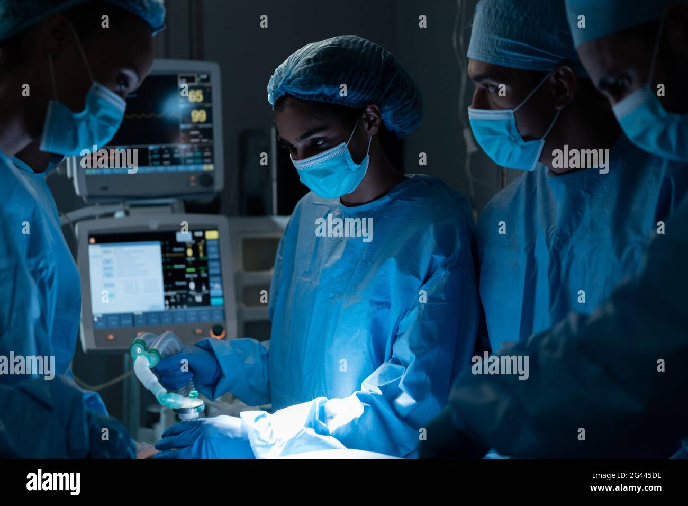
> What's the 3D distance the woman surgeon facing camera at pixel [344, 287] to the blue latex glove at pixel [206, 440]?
roughly 0.4 m
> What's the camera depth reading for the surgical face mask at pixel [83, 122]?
roughly 1.6 m
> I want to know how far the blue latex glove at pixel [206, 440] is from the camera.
roughly 1.8 m
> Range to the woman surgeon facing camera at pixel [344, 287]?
roughly 2.0 m
